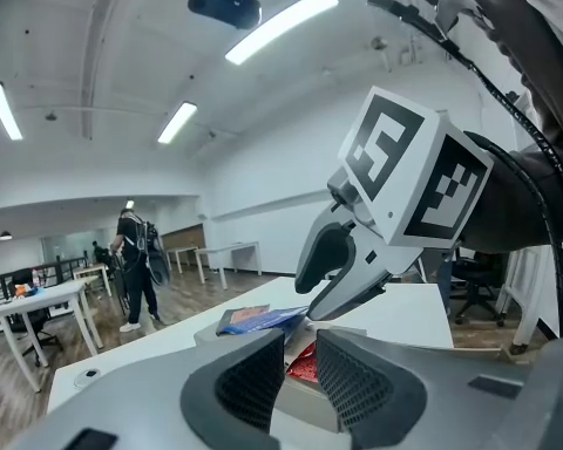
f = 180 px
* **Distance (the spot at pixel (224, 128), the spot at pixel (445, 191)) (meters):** 4.04
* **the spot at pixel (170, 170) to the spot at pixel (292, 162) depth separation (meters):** 0.99
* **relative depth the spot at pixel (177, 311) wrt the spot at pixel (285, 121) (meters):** -0.73
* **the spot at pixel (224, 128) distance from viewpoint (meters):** 3.38
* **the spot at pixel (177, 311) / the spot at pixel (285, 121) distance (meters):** 3.37
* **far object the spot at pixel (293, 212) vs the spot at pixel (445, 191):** spot at pixel (293, 212)
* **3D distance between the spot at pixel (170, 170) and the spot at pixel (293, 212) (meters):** 3.13
